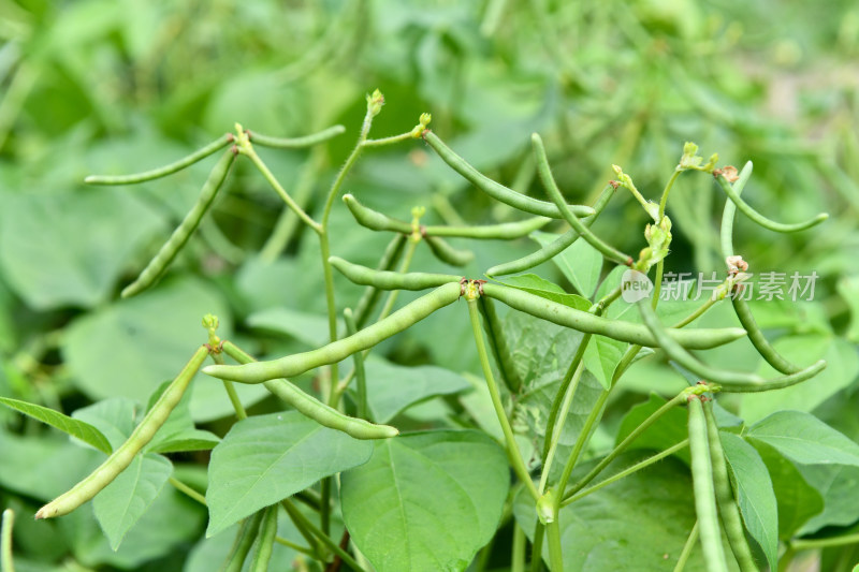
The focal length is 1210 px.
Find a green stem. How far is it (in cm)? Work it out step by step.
Pixel: (498, 402)
Endpoints: (468, 297), (535, 499)
Size in pixels = sqrt((535 - 468)^2 + (499 - 297)^2) = 213 px
True size: about 7.2 cm
Depth = focal length * true size / size in pixels = 1210 * 7.2 / 213 = 40.9 cm
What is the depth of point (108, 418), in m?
0.440
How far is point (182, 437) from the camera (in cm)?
42.7
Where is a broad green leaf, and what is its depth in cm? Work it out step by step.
Pixel: (625, 522)
Endpoints: (528, 537), (694, 509)
Size in pixels = sqrt((694 - 528)^2 + (537 - 509)^2) = 168 px
True size: about 6.3 cm
Depth = focal length * true size / size in pixels = 1210 * 6.3 / 168 = 45.4 cm
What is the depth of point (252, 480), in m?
0.400
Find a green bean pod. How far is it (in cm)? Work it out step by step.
Pixel: (606, 324)
Endpoints: (483, 292), (743, 335)
Size in pixels = sqrt((743 - 483)^2 + (335 - 292)^2) = 264 px
True size: about 8.2 cm
Depth = focal length * true size / size in pixels = 1210 * 8.2 / 264 = 37.6 cm
